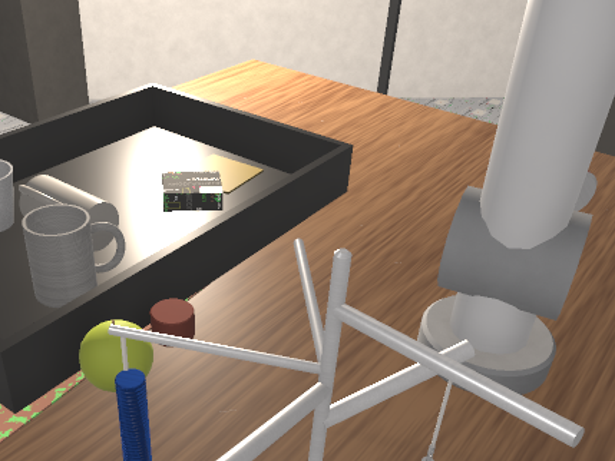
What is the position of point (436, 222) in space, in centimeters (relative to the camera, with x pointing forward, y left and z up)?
(98.7, -18.1, 1.0)

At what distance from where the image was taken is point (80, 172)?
103.0cm

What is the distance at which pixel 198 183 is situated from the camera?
0.955 metres

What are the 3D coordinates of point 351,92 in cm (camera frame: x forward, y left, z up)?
(144.7, -8.9, 28.2)

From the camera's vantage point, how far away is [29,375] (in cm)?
59.8

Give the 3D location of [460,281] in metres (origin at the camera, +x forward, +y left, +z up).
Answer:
(0.653, -0.143, -0.049)

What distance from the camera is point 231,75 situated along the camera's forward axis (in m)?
1.495

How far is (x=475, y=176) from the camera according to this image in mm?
1130

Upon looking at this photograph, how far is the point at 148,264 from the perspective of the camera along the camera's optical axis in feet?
2.290

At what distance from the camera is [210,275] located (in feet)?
2.628

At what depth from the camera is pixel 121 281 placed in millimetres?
667

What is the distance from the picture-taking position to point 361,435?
619 mm
